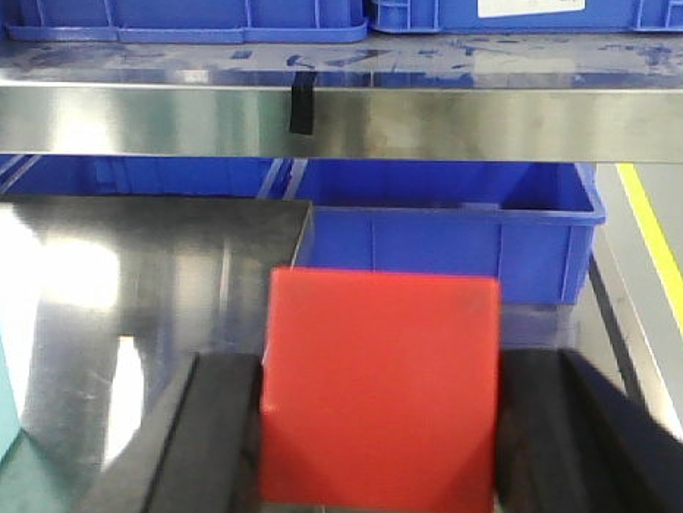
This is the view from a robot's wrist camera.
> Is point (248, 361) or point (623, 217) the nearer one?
Closer: point (248, 361)
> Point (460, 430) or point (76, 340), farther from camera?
That would be point (76, 340).
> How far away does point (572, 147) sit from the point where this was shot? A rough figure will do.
Maybe 52 cm.
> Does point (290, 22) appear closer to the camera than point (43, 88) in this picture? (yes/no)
no
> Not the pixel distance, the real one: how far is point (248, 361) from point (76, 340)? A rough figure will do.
About 38 cm, straight-line.
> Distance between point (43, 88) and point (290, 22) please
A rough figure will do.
~24 cm
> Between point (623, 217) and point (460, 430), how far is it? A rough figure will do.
They're about 200 cm apart.
